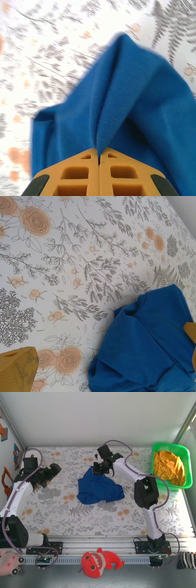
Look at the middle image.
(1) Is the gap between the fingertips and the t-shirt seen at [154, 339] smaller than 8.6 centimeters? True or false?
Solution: False.
